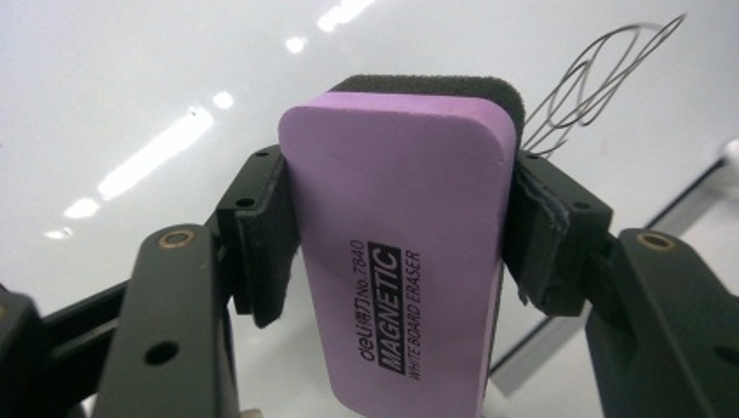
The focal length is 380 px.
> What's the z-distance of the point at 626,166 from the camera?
~7.0 in.
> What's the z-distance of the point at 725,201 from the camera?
~7.9 in.
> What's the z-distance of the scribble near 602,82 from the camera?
~6.8 in.
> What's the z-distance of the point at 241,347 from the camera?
~6.1 in.
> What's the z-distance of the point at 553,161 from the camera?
~6.7 in.
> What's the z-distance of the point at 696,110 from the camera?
~7.2 in.
